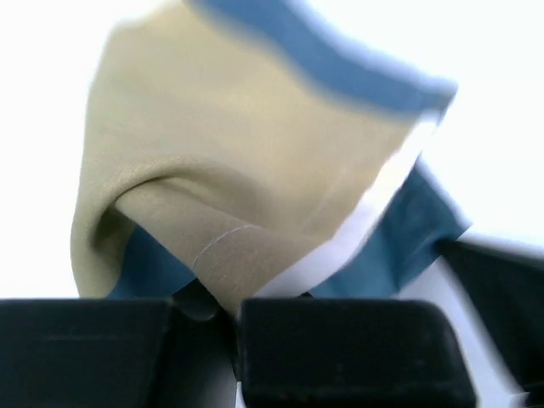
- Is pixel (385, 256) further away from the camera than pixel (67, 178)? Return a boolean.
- false
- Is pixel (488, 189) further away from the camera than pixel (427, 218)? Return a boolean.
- true
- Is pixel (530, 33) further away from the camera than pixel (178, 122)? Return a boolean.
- true
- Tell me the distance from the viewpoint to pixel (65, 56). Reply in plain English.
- Pixel (65, 56) sits about 29.4 cm away.
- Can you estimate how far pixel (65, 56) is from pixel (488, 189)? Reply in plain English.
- Somewhere around 42.5 cm.
